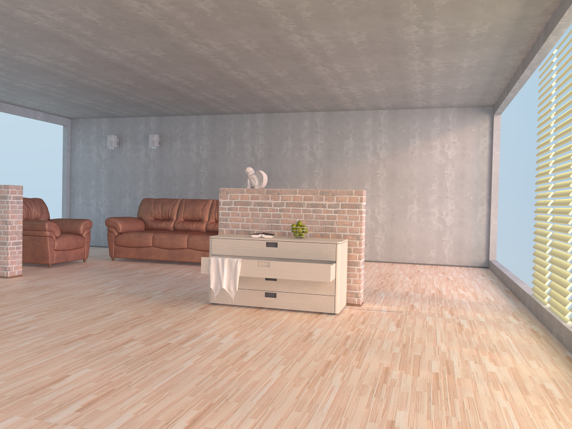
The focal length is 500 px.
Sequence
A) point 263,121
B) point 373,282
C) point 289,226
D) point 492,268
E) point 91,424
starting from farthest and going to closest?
point 263,121 > point 492,268 > point 373,282 > point 289,226 > point 91,424

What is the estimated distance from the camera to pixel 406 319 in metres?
4.01

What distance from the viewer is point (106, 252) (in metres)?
8.56

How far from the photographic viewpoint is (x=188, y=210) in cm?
785

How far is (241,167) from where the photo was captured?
8.70m

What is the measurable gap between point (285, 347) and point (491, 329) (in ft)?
5.46

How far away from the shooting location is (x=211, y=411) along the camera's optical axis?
85.2 inches

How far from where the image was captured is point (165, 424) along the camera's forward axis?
203cm

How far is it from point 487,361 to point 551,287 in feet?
4.08

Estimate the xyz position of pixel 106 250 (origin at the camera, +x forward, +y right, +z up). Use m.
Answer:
(8.94, -3.24, -0.65)

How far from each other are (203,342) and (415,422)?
157 cm

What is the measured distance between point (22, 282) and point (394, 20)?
461 cm

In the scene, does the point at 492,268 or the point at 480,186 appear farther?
the point at 480,186

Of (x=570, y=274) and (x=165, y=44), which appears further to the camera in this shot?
(x=165, y=44)

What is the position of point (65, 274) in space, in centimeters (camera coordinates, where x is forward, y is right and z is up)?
(599, -267, -73)

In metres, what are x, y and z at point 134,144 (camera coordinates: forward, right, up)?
(9.29, -2.83, 1.31)

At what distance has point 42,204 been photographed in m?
7.30

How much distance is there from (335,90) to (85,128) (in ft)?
17.6

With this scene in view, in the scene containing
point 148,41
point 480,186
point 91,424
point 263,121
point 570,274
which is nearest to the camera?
point 91,424

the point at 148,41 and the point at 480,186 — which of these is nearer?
the point at 148,41

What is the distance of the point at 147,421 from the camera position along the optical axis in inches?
81.0

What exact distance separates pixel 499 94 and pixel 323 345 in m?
5.03

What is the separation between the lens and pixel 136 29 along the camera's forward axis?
177 inches
